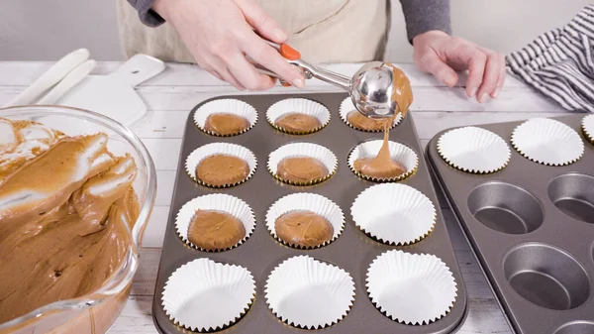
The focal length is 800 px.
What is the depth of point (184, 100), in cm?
75.2
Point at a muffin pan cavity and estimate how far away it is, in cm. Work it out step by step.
Location: (546, 277)
Edges: (505, 257), (588, 295)
Apparent span = sqrt((588 - 505)^2 + (295 - 257)^2) = 91 px
Real span ≈ 6.9 cm
Distance = focal length * real span / apparent span = 800 * 6.9 / 91 = 60.7 cm
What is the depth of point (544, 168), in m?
0.655
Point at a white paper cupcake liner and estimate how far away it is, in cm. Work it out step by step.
Location: (411, 286)
Edges: (367, 275), (454, 299)
Apparent span = sqrt((454 - 367)^2 + (299 - 275)^2) = 90 px
Real span ≈ 6.5 cm
Distance = focal length * real span / apparent span = 800 * 6.5 / 90 = 57.8 cm
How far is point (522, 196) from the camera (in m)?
0.640
